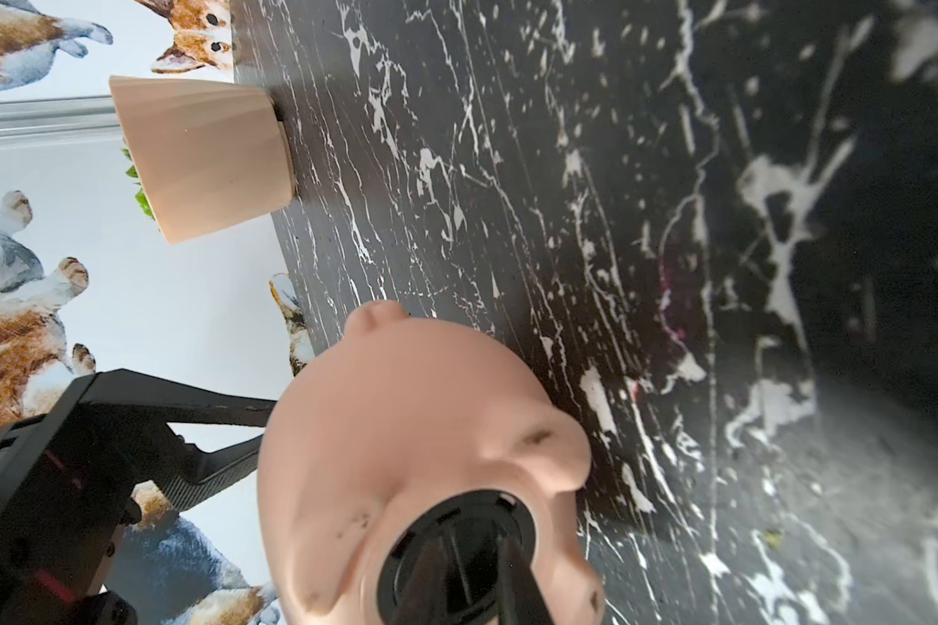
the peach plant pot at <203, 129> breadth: 12.0 centimeters
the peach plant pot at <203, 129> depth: 36.3 centimeters
